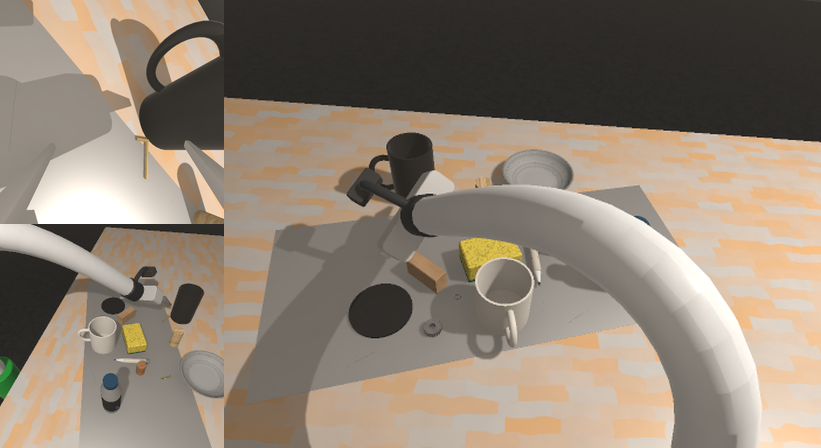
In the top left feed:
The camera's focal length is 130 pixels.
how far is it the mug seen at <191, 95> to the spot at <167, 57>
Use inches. 5.4 in
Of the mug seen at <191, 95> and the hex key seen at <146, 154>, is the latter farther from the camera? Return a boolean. True
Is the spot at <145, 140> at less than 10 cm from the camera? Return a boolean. False
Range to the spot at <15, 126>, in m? Close to 0.108 m.
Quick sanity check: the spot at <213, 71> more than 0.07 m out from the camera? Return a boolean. True
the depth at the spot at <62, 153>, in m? 0.117 m from the camera.
